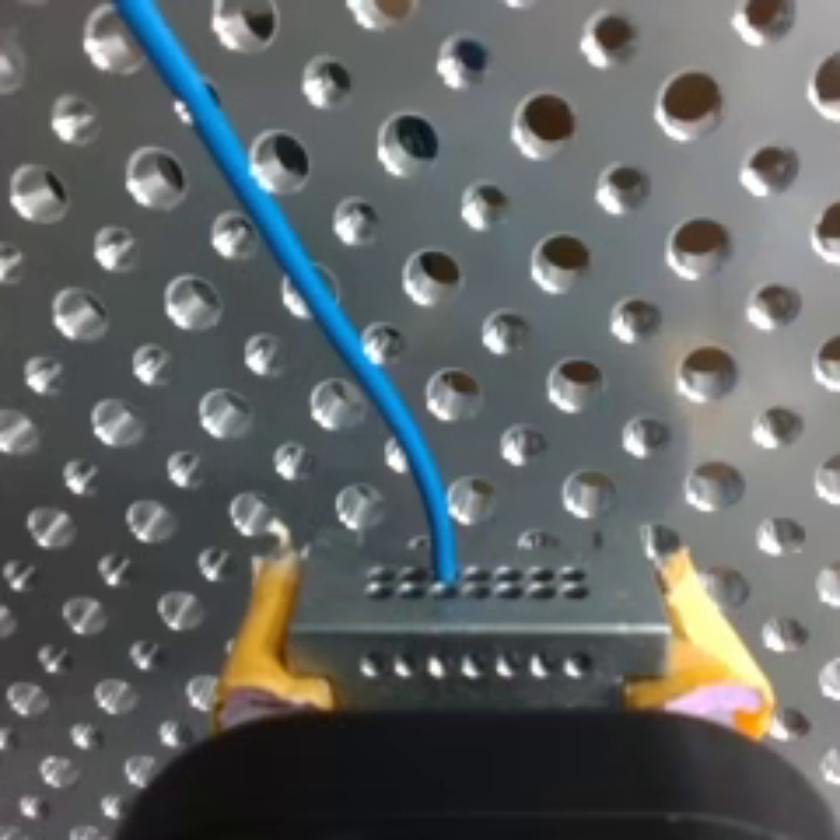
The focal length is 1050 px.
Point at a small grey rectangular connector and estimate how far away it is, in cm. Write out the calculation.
Pixel: (530, 638)
Endpoints: (293, 619), (667, 642)
Size in pixels = √((667 - 293)² + (642 - 619)²) = 375 px
Real size ≈ 4.0 cm
Distance = focal length · real size / size in pixels = 1050 · 4.0 / 375 = 11.2 cm
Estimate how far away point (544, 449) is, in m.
0.174
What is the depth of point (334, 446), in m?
0.179
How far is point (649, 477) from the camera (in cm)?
17.3
